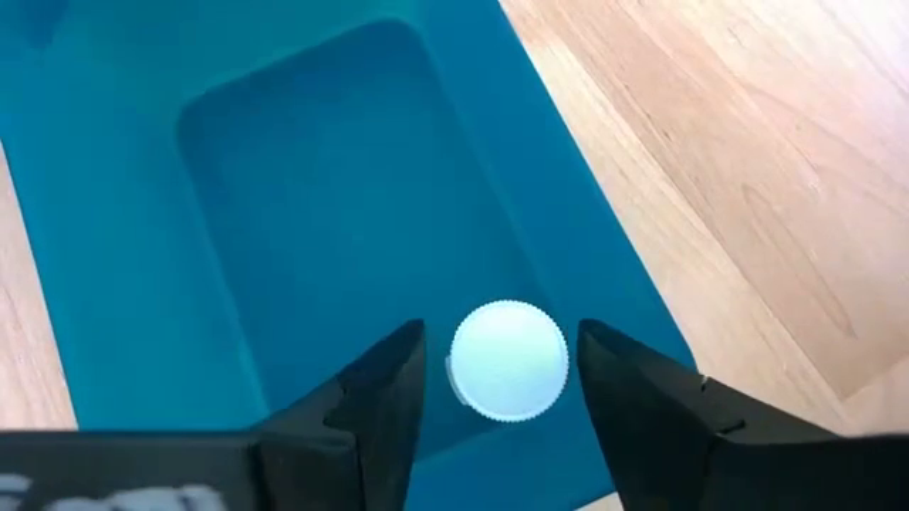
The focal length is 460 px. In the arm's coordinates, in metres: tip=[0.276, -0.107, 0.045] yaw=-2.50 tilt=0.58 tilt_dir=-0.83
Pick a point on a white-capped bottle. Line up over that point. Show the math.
White-capped bottle: at (510, 359)
Spot straight below the gripper: (501, 335)
Offset right in the picture ≈ 0.001 m
Offset up in the picture ≈ -0.005 m
Picture right, in the arm's axes = (cos(yaw), sin(yaw)) = (cos(-2.50), sin(-2.50)) = (-0.801, -0.598)
Picture up, in the arm's axes = (-sin(yaw), cos(yaw)) = (0.598, -0.801)
Move = offset right × picture right + offset up × picture up = 0.001 × (-0.801, -0.598) + (-0.005) × (0.598, -0.801) = (-0.004, 0.003) m
Target = tip + move = (0.276, -0.107) + (-0.004, 0.003) = (0.272, -0.104) m
Distance to move = √((-0.004)² + 0.003²) = 0.005 m
Lined up already (within 0.02 m)? 0.005 < 0.02, so yes
